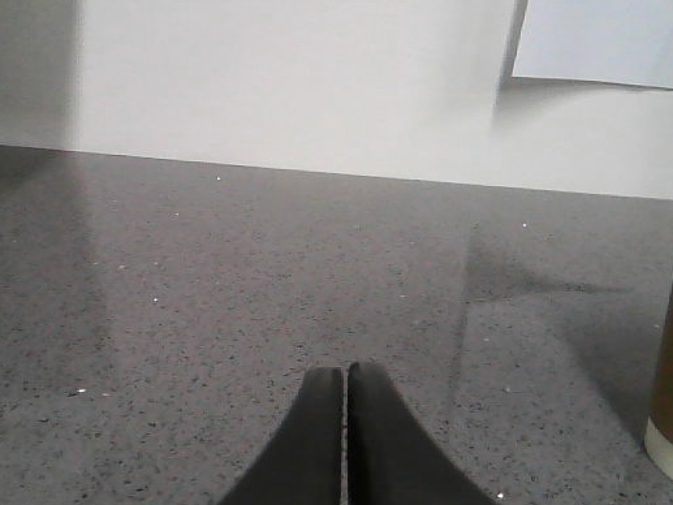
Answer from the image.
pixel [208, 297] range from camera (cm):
40.5
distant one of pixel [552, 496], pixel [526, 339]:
pixel [526, 339]
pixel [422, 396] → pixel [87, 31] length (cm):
50.7
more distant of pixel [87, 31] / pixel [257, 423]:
pixel [87, 31]
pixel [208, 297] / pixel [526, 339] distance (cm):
19.7
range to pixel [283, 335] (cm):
36.9
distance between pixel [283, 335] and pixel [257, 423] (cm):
8.1
